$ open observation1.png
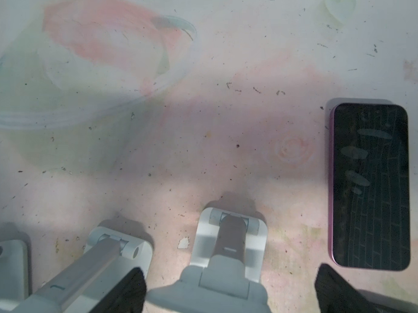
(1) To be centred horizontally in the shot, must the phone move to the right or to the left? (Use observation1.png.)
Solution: left
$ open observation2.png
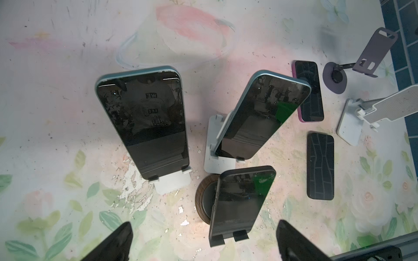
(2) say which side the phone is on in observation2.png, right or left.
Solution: left
